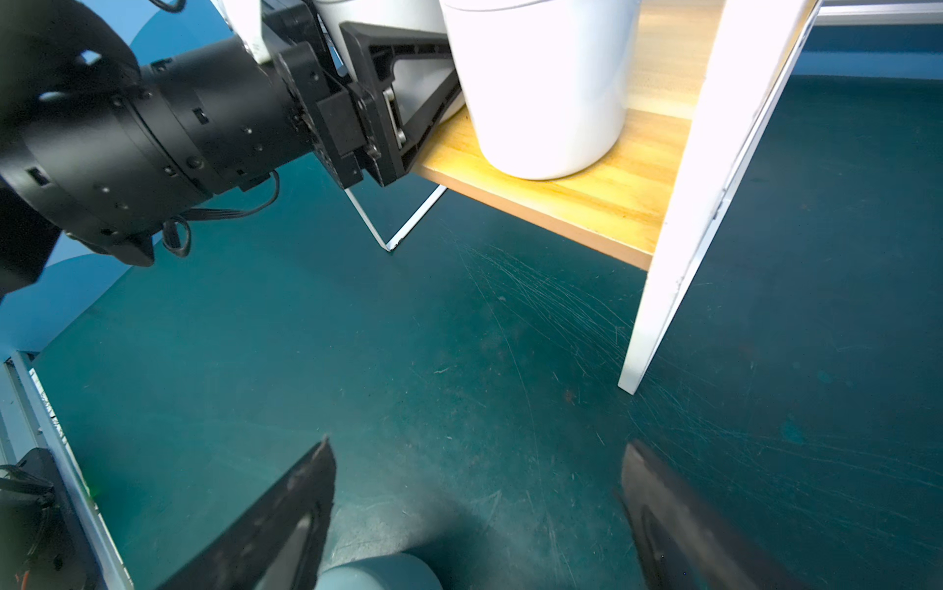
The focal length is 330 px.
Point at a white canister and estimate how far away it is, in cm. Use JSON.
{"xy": [541, 56], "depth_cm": 12.0}
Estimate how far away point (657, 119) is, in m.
0.17
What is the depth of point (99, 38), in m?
0.12
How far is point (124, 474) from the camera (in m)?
0.33
